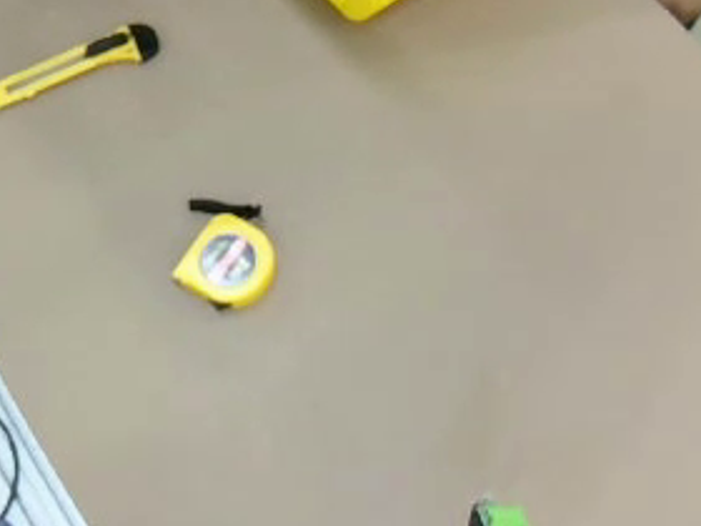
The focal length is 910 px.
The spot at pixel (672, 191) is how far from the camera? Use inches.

25.8 in.

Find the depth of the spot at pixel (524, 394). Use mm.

605 mm.

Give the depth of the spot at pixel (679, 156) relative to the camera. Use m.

0.666 m.

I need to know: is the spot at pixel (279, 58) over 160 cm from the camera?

No.

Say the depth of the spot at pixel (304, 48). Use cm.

69.5 cm.

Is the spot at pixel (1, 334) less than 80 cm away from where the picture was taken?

Yes.

